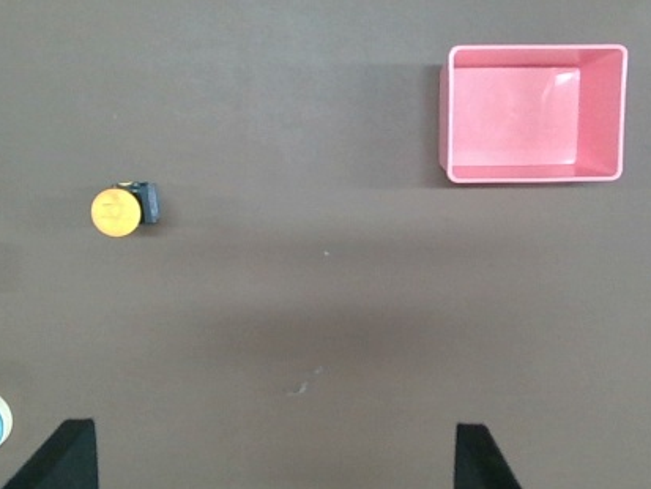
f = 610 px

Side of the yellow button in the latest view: left.
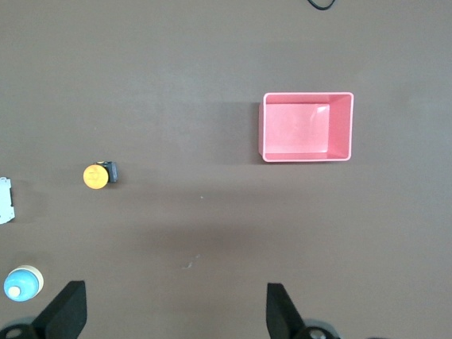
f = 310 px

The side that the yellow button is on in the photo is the left.
